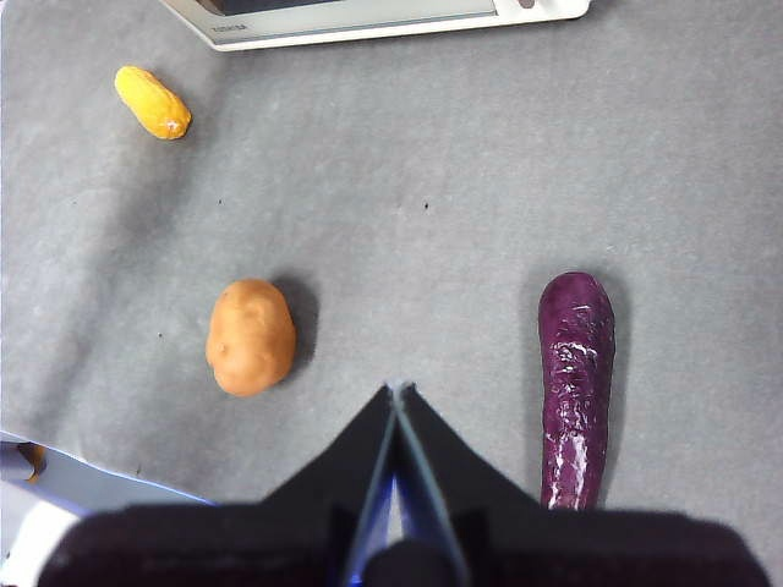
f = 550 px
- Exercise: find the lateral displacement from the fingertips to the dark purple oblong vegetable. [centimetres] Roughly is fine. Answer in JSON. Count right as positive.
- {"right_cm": 10}
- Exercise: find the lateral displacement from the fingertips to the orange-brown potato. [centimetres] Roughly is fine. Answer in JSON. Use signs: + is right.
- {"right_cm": -11}
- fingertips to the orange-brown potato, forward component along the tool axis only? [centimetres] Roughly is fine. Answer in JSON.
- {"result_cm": 24}
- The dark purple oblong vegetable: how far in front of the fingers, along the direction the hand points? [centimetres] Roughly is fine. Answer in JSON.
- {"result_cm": 15}
